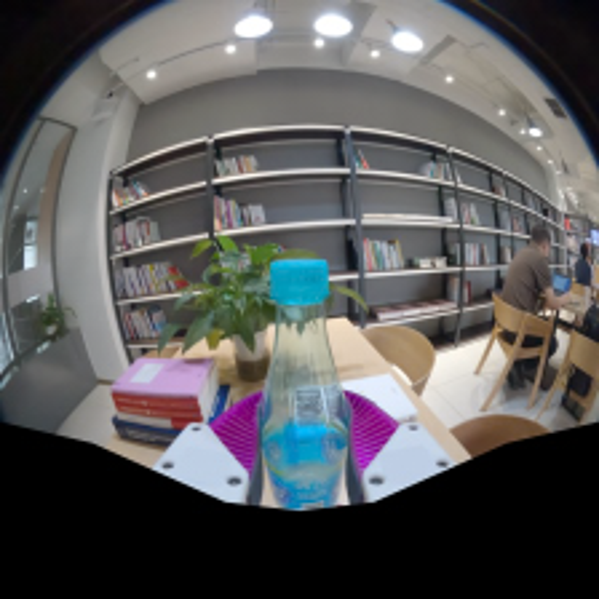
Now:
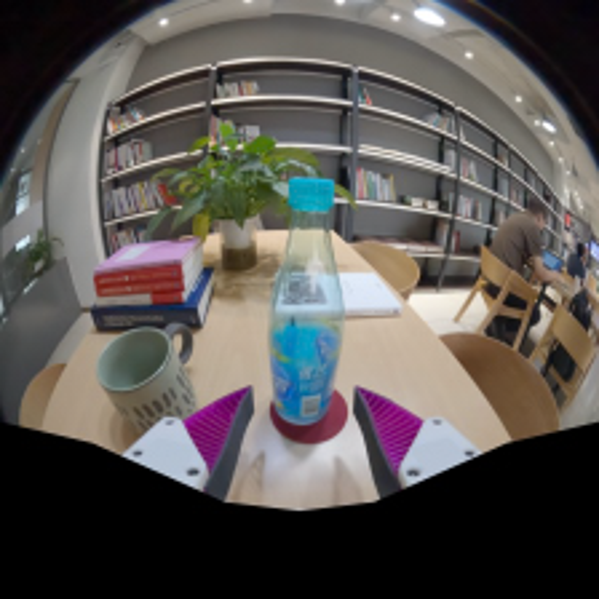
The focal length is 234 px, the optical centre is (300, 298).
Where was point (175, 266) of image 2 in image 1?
[191, 399]
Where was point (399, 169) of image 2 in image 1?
[404, 232]
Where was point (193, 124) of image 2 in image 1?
[197, 203]
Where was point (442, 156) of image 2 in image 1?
[443, 206]
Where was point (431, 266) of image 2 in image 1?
[447, 323]
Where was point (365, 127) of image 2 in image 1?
[365, 193]
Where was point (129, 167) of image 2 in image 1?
[138, 247]
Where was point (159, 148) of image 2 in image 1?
[165, 228]
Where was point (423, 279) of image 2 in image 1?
[441, 337]
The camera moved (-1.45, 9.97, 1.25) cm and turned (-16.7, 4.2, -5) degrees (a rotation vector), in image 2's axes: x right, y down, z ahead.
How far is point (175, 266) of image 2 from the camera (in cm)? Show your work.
In image 1: (191, 399)
Lens distortion: too large to triangulate
Depth ≈ 32.5 cm
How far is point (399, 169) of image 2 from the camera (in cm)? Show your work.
In image 1: (404, 232)
Lens distortion: too large to triangulate
Depth ≈ 176.7 cm
